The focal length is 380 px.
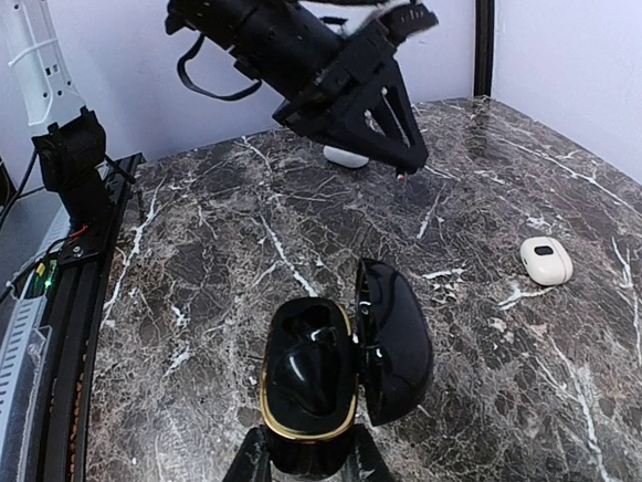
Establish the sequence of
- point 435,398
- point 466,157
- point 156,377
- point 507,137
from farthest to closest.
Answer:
point 507,137 > point 466,157 > point 156,377 > point 435,398

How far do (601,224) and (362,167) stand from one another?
310mm

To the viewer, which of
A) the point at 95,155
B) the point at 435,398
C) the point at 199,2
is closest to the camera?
the point at 199,2

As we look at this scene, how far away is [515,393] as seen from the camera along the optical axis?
226 millimetres

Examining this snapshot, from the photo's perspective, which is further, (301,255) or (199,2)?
(301,255)

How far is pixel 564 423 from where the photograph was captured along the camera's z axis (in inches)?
7.85

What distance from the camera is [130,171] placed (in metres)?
0.576

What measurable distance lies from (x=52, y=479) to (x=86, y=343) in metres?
0.136

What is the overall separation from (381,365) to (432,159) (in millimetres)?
462

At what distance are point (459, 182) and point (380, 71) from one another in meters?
0.255

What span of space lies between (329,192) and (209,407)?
28.6cm

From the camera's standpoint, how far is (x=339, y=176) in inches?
18.80

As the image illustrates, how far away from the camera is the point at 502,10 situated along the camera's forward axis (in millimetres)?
610

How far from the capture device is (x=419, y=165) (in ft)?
0.882

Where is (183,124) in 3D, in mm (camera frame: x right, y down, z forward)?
(-245, -211, 631)

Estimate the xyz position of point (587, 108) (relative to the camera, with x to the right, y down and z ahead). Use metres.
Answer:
(0.448, -0.223, 0.504)

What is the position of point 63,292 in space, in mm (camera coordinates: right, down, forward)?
(-282, 55, 347)

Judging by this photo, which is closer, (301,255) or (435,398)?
(435,398)

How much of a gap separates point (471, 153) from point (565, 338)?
1.064 feet

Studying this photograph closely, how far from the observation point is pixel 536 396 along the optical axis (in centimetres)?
22.0

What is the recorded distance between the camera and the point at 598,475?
0.164 m

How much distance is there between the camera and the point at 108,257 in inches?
15.44

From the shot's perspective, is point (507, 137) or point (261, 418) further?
point (507, 137)
